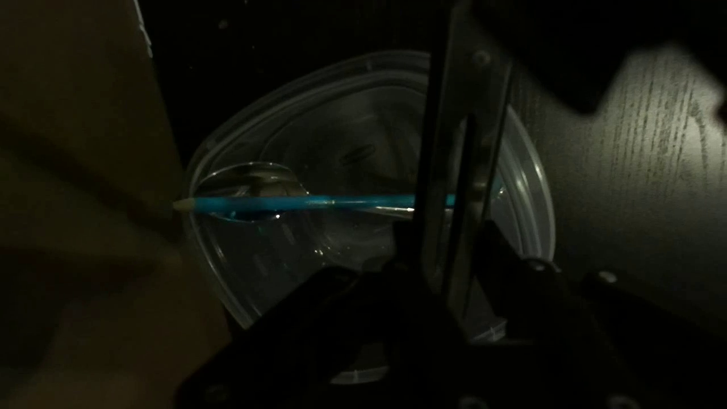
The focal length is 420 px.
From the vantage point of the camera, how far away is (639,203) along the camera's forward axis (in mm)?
274

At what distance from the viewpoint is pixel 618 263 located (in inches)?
11.47

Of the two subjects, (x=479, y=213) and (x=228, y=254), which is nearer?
(x=479, y=213)

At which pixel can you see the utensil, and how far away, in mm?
[250, 181], 203 mm

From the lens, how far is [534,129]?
10.40 inches

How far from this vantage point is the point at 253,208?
199mm

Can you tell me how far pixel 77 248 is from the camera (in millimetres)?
195

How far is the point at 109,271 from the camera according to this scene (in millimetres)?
214

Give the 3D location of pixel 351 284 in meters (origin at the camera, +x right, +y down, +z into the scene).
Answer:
(-0.004, 0.022, 0.118)

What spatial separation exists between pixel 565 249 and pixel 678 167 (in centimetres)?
8.4

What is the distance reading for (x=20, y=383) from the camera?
0.536 ft

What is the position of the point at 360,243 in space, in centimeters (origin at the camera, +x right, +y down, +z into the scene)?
(-0.4, 2.6, 29.3)

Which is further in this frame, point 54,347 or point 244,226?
point 244,226

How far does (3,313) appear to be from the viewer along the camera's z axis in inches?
6.26

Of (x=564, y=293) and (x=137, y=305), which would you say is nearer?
(x=564, y=293)

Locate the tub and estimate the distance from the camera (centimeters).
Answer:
(352,128), 27.1 centimeters

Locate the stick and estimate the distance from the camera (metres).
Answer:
(318, 203), 0.214 metres

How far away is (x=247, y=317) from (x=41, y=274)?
3.72 inches

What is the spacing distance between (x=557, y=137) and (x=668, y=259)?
4.73 inches

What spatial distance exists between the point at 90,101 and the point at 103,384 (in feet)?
0.463
